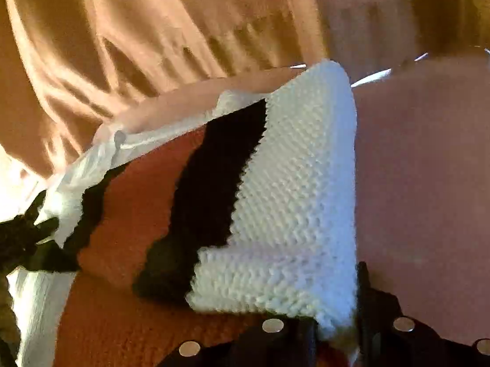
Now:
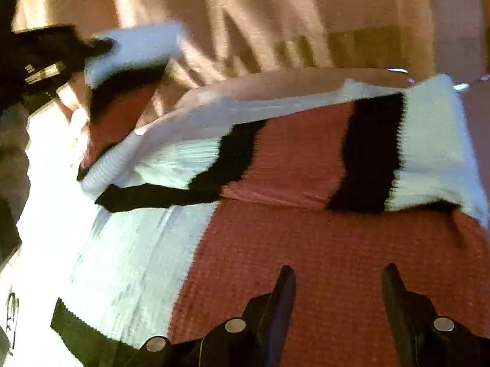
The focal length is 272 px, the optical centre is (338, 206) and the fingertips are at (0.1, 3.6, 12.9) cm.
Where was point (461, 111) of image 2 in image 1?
[347, 113]
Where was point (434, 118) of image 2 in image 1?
[292, 134]
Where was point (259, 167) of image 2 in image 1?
[101, 228]
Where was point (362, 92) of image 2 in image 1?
[227, 107]
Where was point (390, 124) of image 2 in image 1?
[239, 151]
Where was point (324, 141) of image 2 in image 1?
[159, 190]
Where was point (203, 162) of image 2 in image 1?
[73, 220]
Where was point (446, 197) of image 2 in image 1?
[266, 306]
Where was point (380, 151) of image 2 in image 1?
[212, 200]
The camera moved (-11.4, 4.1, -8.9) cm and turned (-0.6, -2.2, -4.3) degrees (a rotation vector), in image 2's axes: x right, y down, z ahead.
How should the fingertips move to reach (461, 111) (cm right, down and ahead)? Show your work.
In image 1: (347, 113)
Lens distortion: too large to triangulate
Depth by eye ≈ 24.6 cm
Right of the camera ≈ 12.7 cm
Down from the camera ≈ -9.8 cm
Offset = (right, down, depth) − fingertips = (12.7, -9.8, 24.6) − (0.1, 3.6, 12.9) = (12.6, -13.4, 11.7) cm
Between the fingers? no
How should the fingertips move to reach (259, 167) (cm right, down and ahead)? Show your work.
In image 1: (101, 228)
Lens distortion: too large to triangulate
Depth by eye ≈ 26.1 cm
Right of the camera ≈ -7.9 cm
Down from the camera ≈ -3.9 cm
Offset = (right, down, depth) − fingertips = (-7.9, -3.9, 26.1) − (0.1, 3.6, 12.9) = (-8.0, -7.5, 13.2) cm
Between the fingers? no
